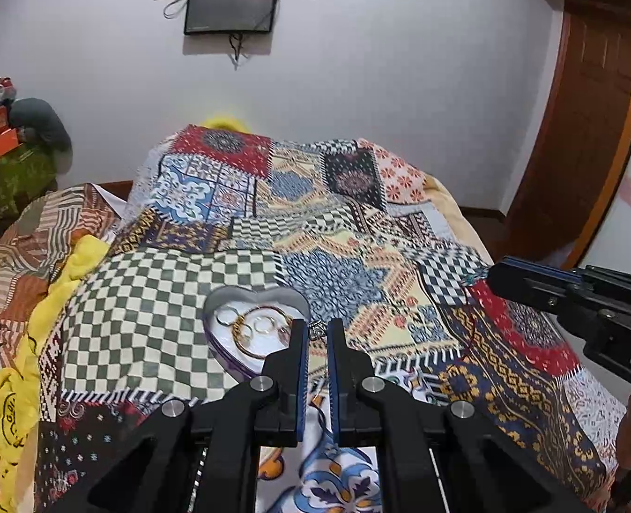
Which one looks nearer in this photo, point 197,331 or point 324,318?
point 197,331

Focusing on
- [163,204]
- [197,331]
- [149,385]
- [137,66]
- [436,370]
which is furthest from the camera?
[137,66]

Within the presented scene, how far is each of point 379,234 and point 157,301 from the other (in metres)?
0.361

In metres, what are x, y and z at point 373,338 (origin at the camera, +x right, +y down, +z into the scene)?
(0.052, 0.073, 0.248)

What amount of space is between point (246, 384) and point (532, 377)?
30.5 centimetres

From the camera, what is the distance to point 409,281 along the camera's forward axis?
1.047 feet

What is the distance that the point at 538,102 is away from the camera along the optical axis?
140.1 cm

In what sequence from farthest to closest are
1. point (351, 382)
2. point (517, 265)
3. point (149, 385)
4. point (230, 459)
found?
point (149, 385) → point (517, 265) → point (351, 382) → point (230, 459)

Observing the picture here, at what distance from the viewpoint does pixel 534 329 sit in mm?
317

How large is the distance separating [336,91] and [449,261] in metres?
1.205

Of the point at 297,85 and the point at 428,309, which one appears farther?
the point at 297,85

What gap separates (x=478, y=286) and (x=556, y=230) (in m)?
1.703

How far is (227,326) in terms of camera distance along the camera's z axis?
245 millimetres

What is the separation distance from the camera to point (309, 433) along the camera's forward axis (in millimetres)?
175

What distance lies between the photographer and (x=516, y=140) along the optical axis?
1.607 metres

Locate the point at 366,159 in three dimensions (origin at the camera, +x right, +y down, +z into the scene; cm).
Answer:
(13.7, -26.3, 74.7)

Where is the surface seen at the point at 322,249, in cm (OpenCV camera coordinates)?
(0.9, -0.9, 38.4)

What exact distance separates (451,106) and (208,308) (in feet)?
5.697

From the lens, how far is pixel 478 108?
142.4 centimetres

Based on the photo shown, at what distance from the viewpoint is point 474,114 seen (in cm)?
144.7

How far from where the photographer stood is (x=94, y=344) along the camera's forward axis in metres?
0.212

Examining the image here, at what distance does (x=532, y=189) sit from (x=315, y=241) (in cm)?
204.4

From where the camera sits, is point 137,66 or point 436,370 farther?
point 137,66
